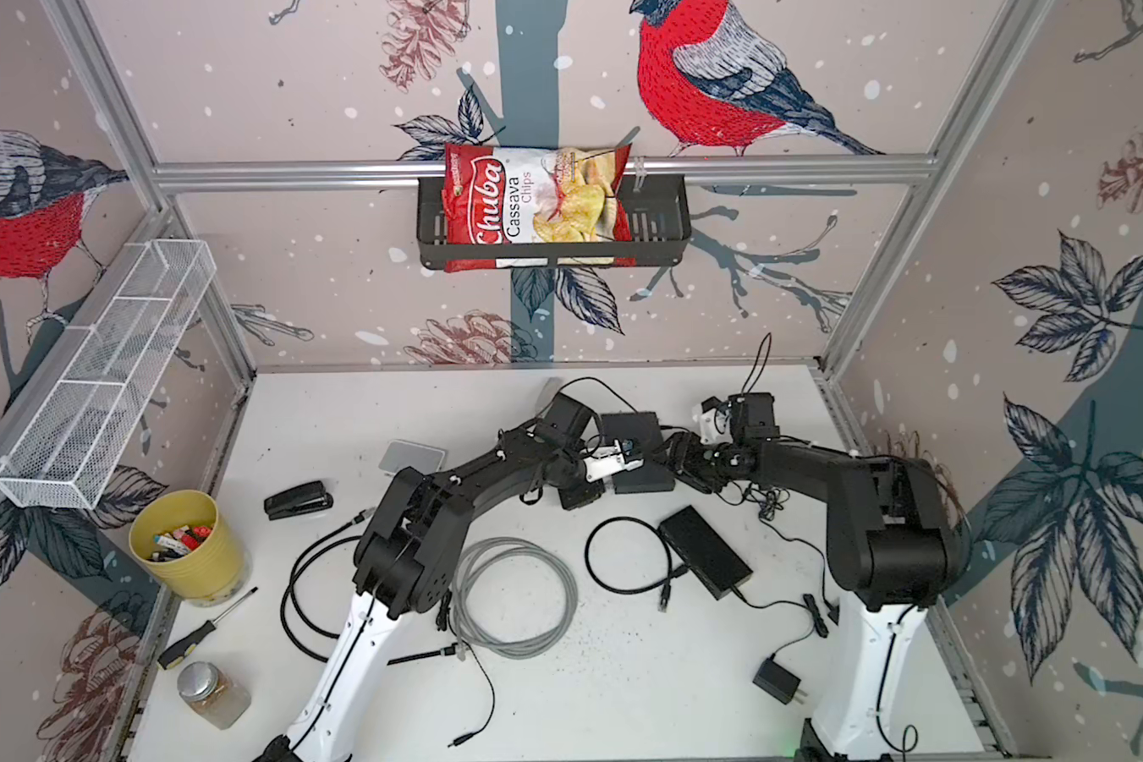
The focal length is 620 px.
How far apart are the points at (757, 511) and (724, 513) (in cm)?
6.0
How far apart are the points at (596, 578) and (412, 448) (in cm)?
38.8
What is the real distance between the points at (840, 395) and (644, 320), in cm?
43.5
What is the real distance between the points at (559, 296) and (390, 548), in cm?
68.4
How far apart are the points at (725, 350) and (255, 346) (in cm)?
94.9
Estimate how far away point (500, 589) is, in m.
0.931
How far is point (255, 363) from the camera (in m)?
1.265
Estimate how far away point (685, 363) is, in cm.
127.6
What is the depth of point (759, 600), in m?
0.916
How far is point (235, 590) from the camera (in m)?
0.931
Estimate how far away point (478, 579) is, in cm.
94.1
